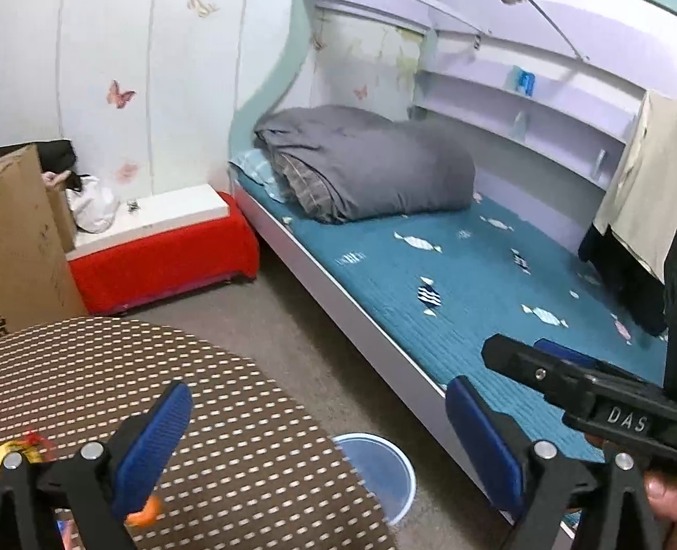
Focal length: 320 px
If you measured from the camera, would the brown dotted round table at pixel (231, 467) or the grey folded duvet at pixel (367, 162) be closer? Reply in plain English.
I'd say the brown dotted round table.
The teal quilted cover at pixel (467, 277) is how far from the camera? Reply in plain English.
Around 98.3cm.
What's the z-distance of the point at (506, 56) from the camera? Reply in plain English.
Approximately 126.4cm.
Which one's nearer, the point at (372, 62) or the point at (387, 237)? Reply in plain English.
The point at (387, 237) is nearer.
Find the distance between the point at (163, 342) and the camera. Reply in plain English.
I'd say 29.2cm.
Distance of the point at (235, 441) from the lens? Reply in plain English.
It's roughly 22.5cm from the lens.
